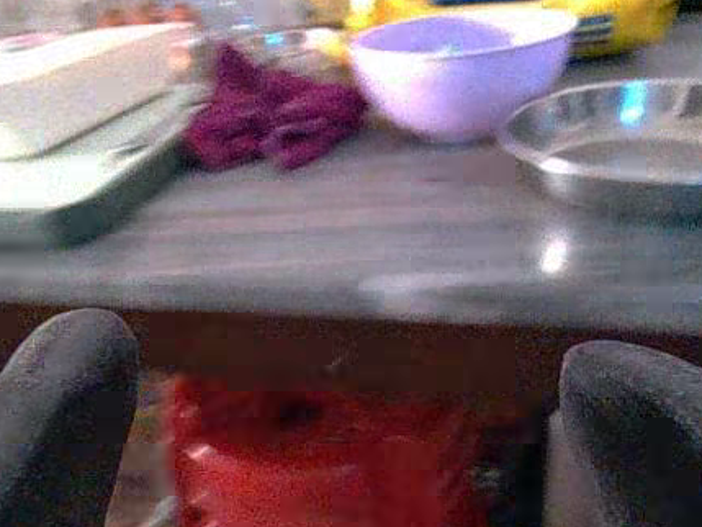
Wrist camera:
Along the optical axis, the red stool at column 323, row 493 is offset behind pixel column 207, row 303 by 230mm.
Pixel column 603, row 59 sits 555mm from the camera.
Depth comparison of pixel column 339, row 157 and pixel column 547, row 496: the farther is pixel column 547, row 496.
Out of pixel column 166, row 256 and pixel column 354, row 406, closest to the camera is pixel column 166, row 256.
The estimated depth of pixel column 382, row 236 from the camera is 322mm.
The straight-line distance between the red stool at column 323, row 493 and pixel column 339, row 157 is 286mm.
